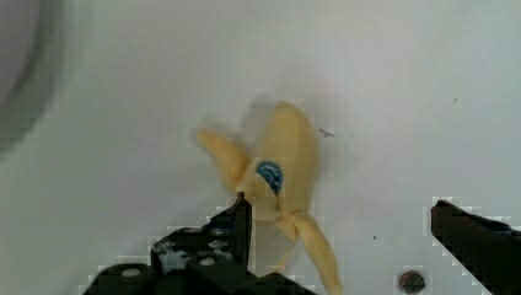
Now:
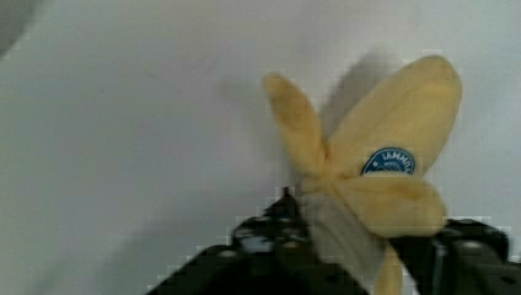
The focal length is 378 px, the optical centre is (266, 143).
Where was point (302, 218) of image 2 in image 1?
on the gripper
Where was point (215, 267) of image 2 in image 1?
on the gripper
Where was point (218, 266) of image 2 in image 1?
on the gripper
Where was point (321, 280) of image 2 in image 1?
on the gripper
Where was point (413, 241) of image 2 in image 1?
on the gripper
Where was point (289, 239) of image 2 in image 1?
on the gripper
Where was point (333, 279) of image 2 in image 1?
on the gripper
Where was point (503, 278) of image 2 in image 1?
on the gripper
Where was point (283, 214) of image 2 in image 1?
on the gripper
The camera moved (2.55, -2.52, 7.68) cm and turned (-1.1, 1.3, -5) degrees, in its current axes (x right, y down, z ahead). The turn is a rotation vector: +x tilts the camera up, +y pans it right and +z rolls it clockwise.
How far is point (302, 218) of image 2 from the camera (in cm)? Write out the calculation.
Match in image 1: it moves with the camera, so can't triangulate
Depth ~ 15.6 cm
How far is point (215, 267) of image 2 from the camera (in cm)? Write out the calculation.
Match in image 1: it moves with the camera, so can't triangulate
Depth ~ 10.0 cm
